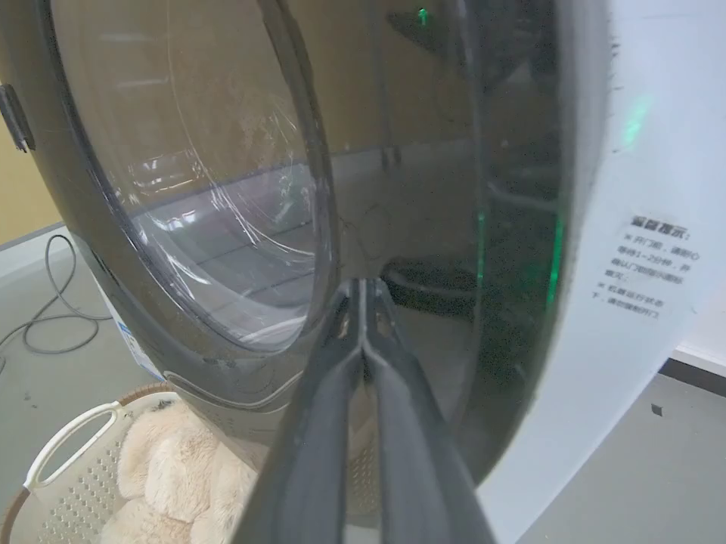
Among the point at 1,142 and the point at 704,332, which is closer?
the point at 704,332

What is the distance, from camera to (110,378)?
641 mm

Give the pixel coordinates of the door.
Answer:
[191,211]

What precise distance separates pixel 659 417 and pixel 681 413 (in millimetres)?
50

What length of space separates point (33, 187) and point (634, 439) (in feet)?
4.626

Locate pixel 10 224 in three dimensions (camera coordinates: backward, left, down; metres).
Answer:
(-0.874, 0.877, -0.120)

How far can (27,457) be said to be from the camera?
519mm

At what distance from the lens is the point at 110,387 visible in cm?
62.8

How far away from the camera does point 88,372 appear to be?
0.648 metres

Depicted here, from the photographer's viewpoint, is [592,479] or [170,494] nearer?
[170,494]

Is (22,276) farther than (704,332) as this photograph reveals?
Yes

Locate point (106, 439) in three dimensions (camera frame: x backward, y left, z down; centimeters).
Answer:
(-42.6, 30.6, 20.0)

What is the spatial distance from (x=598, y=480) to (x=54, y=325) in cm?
103.0

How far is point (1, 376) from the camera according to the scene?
62.5 cm

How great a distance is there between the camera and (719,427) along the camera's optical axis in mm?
640

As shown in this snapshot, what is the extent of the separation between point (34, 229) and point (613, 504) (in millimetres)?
1369

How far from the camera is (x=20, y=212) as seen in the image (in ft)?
2.904

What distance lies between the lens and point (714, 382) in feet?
2.197
